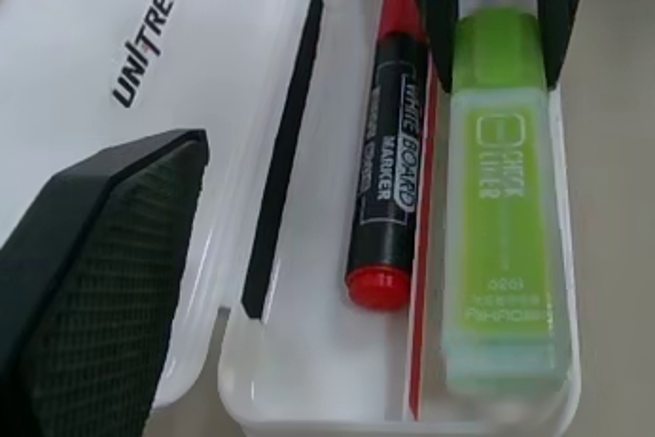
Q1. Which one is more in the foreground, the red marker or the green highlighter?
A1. the green highlighter

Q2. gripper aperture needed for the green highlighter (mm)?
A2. around 28 mm

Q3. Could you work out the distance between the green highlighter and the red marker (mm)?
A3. around 49 mm

